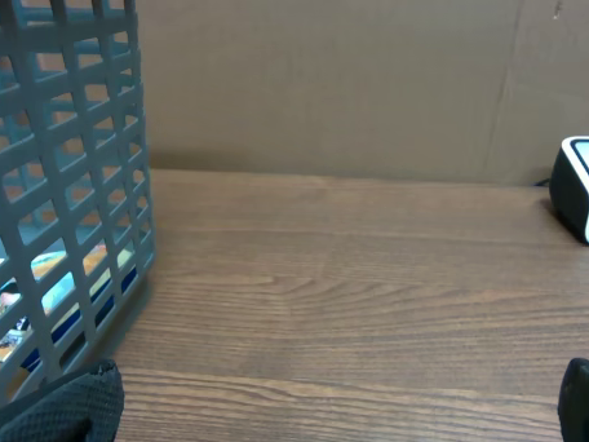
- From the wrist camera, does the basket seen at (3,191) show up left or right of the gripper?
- left
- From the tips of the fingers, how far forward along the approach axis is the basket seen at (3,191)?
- 0.096 m
